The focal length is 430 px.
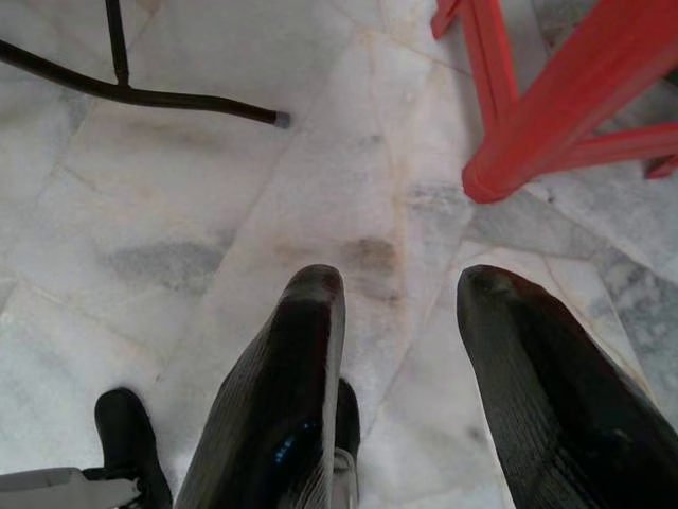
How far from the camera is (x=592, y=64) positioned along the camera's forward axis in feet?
1.296

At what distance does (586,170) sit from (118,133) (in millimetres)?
777

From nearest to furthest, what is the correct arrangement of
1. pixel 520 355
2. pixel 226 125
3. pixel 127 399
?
pixel 520 355
pixel 127 399
pixel 226 125

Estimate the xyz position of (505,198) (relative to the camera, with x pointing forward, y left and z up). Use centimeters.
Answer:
(69.3, -26.5, 8.5)

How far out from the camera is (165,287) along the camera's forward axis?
67.1 cm

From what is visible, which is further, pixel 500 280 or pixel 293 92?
pixel 293 92

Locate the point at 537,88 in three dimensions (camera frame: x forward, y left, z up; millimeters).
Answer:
(471, -216, 180)

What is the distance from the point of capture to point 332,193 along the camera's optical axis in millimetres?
694

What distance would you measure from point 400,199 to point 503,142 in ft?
0.625

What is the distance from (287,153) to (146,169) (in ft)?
0.762

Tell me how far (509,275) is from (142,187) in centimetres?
71.3

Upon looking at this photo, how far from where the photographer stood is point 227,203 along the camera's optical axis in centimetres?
69.1

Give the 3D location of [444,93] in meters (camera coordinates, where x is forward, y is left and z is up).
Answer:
(0.718, -0.172, 0.264)

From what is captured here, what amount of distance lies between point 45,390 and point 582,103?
0.812m

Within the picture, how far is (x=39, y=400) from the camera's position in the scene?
0.650 metres

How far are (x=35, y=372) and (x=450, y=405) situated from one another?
637 millimetres

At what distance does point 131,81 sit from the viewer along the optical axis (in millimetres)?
723

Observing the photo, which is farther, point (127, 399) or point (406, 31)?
point (406, 31)

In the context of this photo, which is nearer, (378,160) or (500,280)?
(500,280)

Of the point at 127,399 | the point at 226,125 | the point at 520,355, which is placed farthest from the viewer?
the point at 226,125

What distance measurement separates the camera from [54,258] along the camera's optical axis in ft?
2.230

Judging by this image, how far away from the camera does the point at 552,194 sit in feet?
2.291

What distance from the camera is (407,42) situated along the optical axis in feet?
2.399
